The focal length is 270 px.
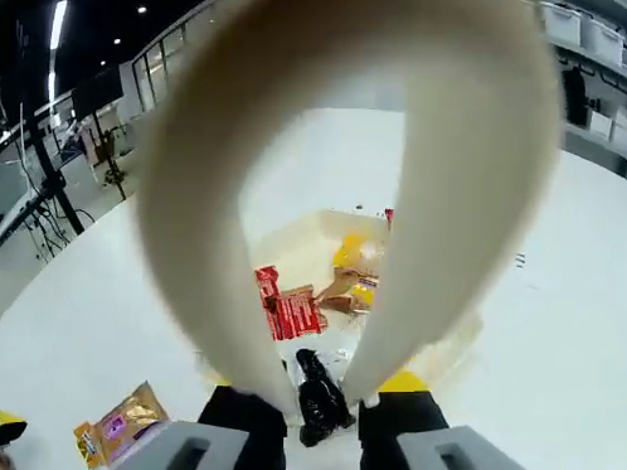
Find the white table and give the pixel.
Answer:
[581,308]

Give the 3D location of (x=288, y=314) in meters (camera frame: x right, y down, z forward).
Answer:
(-0.017, 0.056, 0.181)

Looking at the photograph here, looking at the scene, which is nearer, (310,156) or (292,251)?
(292,251)

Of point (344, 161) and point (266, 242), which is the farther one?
point (344, 161)

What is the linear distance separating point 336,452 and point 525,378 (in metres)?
0.153

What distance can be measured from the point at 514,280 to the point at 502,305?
41 millimetres

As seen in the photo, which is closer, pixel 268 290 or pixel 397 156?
pixel 268 290

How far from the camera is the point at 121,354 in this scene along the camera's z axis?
196mm

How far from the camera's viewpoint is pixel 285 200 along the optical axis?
1.260 feet

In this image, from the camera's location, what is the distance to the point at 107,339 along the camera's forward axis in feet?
0.690

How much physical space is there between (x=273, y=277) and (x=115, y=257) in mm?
301

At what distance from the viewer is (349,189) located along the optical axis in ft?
1.269

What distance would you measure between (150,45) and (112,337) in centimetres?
566.0

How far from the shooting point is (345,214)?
0.265 meters

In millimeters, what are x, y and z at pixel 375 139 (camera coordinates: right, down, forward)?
(141, -219, 566)

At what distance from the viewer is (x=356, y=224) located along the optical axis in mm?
257

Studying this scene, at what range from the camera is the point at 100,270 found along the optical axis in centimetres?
31.1

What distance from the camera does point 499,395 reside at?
0.132 meters
